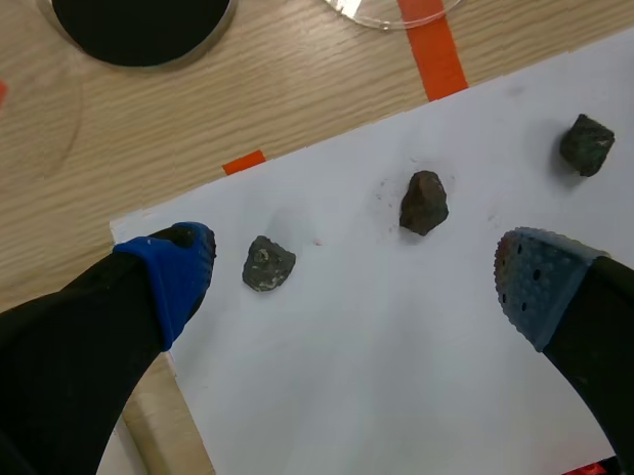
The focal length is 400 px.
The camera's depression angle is 82°.
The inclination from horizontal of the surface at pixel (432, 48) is 0°.
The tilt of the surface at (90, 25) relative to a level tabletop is 3°.
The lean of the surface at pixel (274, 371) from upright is 90°.
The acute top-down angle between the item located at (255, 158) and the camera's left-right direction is 24°.
